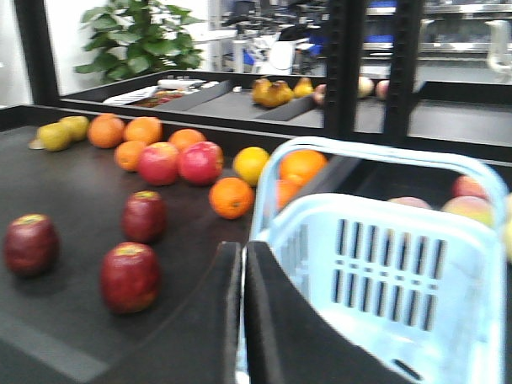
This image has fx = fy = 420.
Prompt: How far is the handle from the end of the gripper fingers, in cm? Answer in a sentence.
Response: The Euclidean distance from the gripper fingertips to the handle is 22.9 centimetres.

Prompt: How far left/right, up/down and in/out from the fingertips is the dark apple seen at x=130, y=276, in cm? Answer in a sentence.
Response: For the tool tip to get to the dark apple seen at x=130, y=276, move it 12.4 centimetres left, 22.1 centimetres down and 30.9 centimetres forward.

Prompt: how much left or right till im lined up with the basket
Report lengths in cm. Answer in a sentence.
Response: The side offset from the fingertips to the basket works out to 17.8 centimetres right.

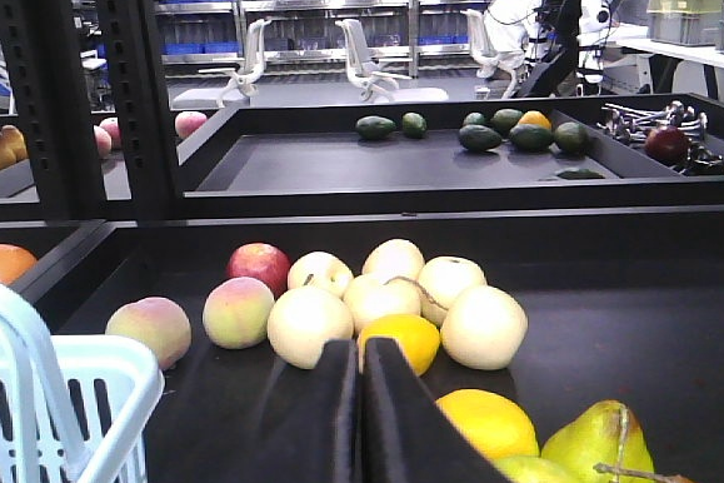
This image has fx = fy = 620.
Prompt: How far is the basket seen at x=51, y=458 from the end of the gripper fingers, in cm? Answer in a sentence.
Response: The Euclidean distance from the gripper fingertips to the basket seen at x=51, y=458 is 37.2 centimetres.

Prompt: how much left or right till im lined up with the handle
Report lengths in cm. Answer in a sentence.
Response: The side offset from the fingertips to the handle works out to 13.7 centimetres left.

